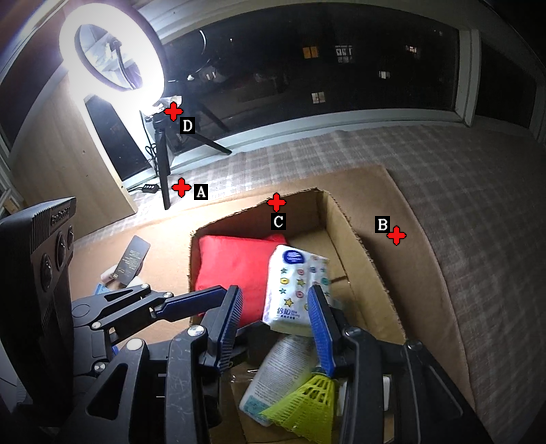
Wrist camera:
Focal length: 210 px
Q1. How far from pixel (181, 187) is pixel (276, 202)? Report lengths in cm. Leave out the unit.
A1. 29.6

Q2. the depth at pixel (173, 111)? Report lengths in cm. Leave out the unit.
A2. 31.9

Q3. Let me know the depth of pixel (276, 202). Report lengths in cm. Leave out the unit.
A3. 24.0

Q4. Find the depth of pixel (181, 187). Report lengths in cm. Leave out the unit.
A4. 43.5

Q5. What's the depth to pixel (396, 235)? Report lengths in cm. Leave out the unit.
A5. 24.4

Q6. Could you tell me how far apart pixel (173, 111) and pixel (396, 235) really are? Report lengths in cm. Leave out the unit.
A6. 43.4

